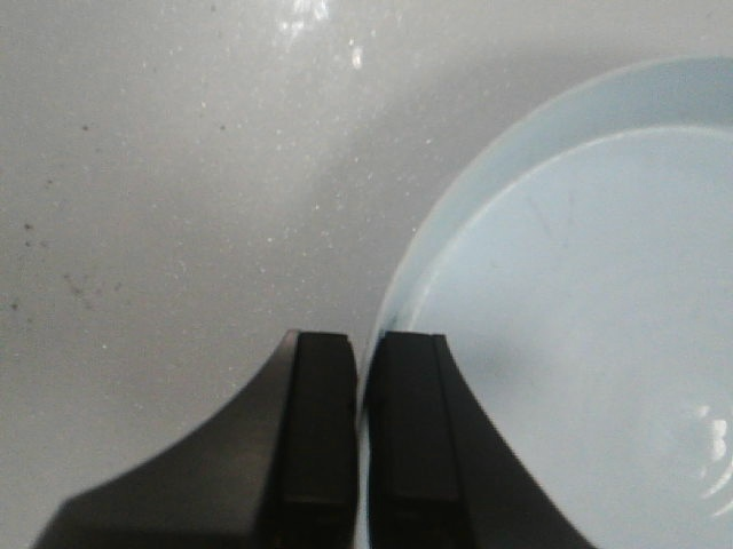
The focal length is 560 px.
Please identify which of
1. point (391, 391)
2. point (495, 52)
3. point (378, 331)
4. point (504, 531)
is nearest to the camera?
point (504, 531)

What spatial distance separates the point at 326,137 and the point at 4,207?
0.280 feet

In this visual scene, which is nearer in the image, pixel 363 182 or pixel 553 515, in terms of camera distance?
pixel 553 515

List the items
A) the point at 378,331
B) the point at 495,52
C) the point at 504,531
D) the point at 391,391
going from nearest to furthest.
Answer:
the point at 504,531, the point at 391,391, the point at 378,331, the point at 495,52

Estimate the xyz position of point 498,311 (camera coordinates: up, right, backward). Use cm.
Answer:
(-1.6, 3.3, -14.1)

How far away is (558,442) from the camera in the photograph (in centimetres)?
14.3

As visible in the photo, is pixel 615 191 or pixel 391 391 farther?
pixel 615 191

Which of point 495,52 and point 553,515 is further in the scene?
point 495,52

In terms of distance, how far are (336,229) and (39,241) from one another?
0.251 feet

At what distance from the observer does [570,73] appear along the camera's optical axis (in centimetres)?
15.4

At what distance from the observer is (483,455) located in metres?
0.079

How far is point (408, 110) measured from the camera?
152 mm

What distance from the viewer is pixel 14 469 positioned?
0.473 feet

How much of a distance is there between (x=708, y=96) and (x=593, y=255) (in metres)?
0.048

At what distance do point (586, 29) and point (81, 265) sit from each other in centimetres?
14.9

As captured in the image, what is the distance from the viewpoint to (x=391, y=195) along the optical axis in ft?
0.495

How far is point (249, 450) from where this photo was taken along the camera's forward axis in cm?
7.5

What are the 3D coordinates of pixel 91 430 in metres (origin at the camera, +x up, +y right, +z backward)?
(-0.047, -0.071, -0.145)

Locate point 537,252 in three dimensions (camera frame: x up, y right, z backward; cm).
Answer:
(-0.1, 4.3, -14.2)

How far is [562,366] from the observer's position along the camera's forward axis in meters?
0.143

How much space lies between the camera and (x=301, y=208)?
150mm

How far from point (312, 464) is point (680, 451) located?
0.113 metres

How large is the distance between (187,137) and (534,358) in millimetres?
107
